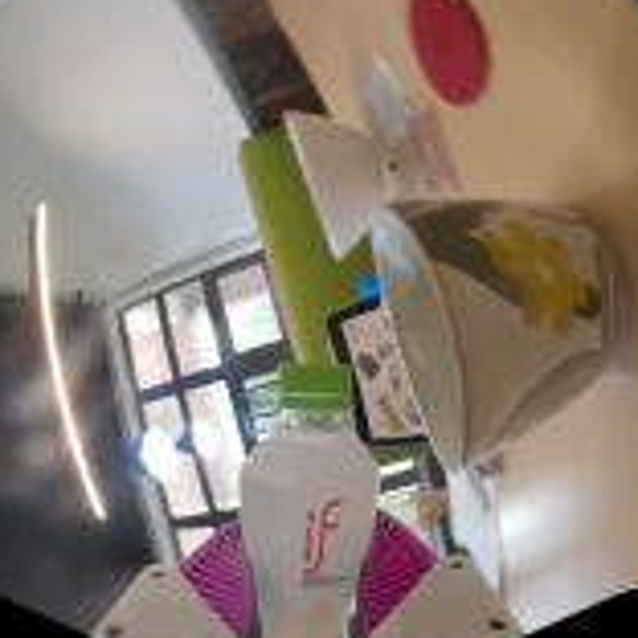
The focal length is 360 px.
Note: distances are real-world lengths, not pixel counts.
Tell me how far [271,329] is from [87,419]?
190.5 cm

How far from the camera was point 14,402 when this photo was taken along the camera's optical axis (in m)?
1.99

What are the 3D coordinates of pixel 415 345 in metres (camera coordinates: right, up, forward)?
(0.048, -0.012, 0.175)

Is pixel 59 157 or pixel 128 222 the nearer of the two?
pixel 59 157

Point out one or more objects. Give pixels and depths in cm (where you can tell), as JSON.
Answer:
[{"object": "pale cup", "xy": [513, 308], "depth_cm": 9.5}, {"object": "long green strip", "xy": [288, 210], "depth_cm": 122.0}, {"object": "bottle", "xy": [312, 537]}, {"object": "thin bright light strip", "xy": [59, 370], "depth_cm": 97.6}, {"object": "dark-framed window", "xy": [194, 341]}]

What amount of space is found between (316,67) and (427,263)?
0.65m

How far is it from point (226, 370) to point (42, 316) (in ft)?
7.41

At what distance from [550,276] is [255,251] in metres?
3.29

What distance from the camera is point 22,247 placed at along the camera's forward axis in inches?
63.08

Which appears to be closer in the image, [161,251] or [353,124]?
[353,124]

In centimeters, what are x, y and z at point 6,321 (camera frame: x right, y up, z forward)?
(-255.6, 10.9, 207.8)

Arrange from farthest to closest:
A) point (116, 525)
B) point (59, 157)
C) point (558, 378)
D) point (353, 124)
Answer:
point (116, 525) > point (59, 157) > point (353, 124) > point (558, 378)

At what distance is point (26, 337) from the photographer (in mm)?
2262

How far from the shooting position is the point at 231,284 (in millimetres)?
3312

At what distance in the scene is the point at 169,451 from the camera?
1963mm

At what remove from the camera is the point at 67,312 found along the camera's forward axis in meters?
2.70

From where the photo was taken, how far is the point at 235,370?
315.4 cm

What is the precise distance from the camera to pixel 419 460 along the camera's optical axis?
8.762 ft
